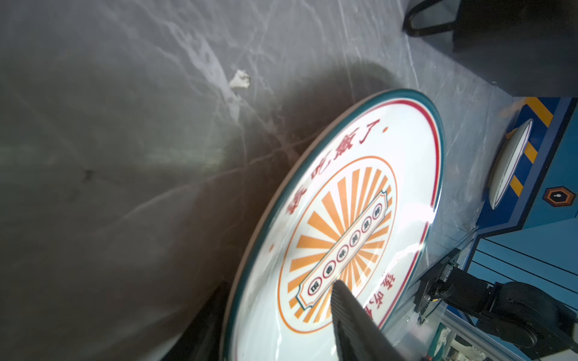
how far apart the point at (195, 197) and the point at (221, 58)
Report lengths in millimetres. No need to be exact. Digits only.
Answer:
47
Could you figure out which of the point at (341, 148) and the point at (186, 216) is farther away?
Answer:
point at (341, 148)
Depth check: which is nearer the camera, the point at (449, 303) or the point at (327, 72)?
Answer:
point at (327, 72)
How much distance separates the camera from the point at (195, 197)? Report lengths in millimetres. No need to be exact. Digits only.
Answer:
76
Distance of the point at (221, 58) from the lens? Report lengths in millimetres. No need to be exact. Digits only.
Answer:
69
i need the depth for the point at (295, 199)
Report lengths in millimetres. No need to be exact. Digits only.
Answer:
83
